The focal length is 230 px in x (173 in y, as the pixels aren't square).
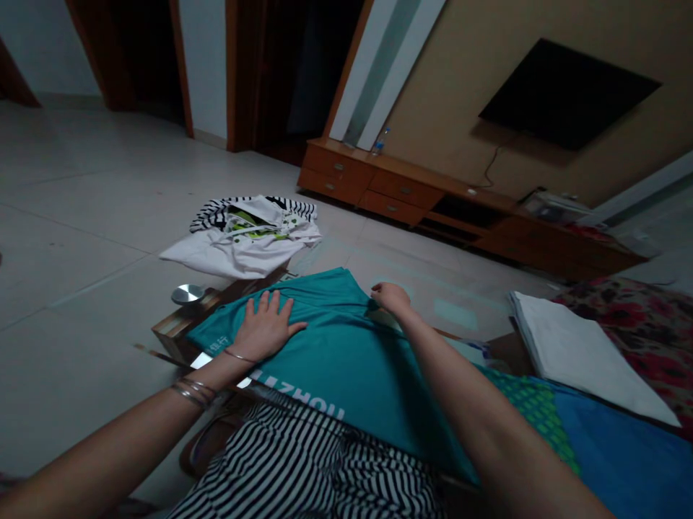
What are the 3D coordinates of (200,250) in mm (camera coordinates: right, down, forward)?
(-318, -25, 471)

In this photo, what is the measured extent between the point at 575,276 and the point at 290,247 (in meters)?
2.564

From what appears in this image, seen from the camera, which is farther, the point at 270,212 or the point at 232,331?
the point at 270,212

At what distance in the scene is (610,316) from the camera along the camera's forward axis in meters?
0.945

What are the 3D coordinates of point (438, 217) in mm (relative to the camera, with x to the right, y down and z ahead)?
(698, -424, 1795)

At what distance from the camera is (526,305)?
696 millimetres

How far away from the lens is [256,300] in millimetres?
415

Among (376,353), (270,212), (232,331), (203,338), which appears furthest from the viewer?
(270,212)

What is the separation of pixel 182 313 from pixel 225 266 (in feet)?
0.490

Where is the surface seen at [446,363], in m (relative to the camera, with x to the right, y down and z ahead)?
(0.126, 0.175, 0.285)

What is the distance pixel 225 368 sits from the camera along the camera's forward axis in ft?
0.878

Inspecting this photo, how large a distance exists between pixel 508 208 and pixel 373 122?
129.3 cm

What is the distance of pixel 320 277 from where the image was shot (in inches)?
20.56

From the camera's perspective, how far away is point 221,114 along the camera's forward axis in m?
1.893

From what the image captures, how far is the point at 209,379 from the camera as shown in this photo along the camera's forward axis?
24.9cm

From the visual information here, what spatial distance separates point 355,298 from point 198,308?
33.7 cm

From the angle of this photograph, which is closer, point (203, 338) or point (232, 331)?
point (203, 338)

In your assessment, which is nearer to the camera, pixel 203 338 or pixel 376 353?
pixel 203 338

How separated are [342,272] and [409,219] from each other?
145.1 centimetres

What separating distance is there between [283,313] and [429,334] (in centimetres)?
24.7

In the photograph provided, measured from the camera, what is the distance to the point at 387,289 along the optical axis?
439 millimetres

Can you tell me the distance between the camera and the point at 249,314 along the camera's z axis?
378mm

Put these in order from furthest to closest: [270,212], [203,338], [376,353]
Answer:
[270,212] → [376,353] → [203,338]
